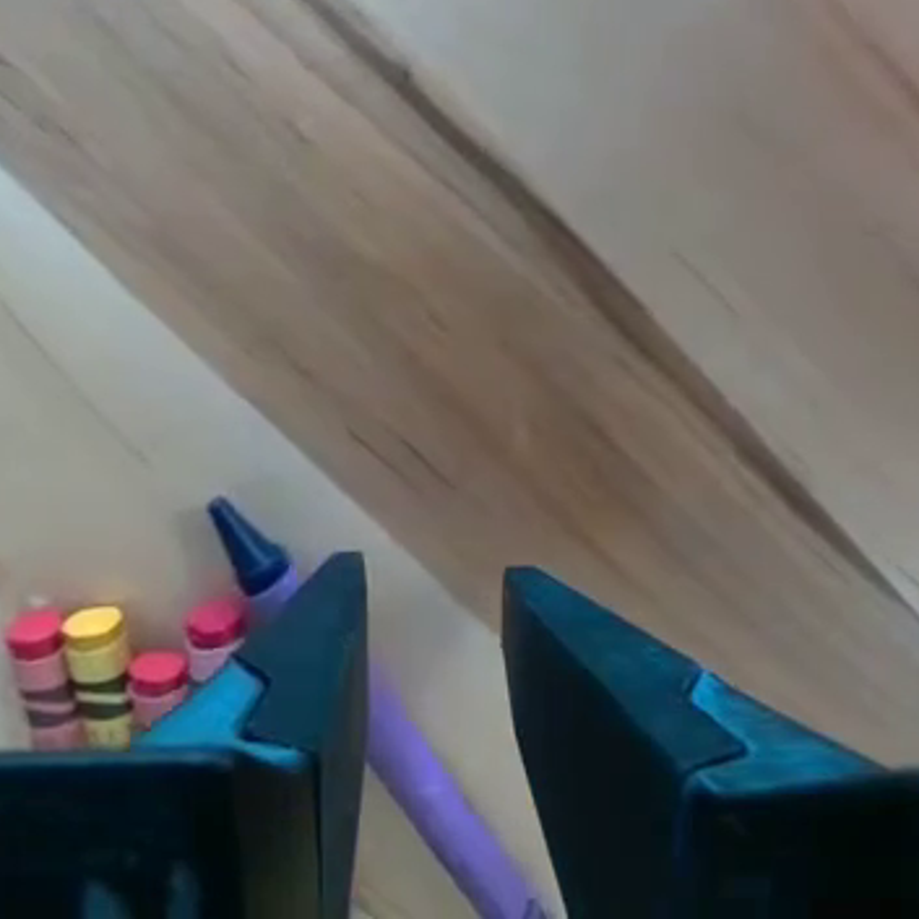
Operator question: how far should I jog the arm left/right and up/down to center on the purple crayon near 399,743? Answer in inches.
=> 0.3 inches left / 1.1 inches down
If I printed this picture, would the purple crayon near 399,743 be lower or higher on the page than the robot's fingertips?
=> lower
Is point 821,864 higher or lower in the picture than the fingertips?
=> lower
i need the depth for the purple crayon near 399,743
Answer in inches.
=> approximately 4.9 inches
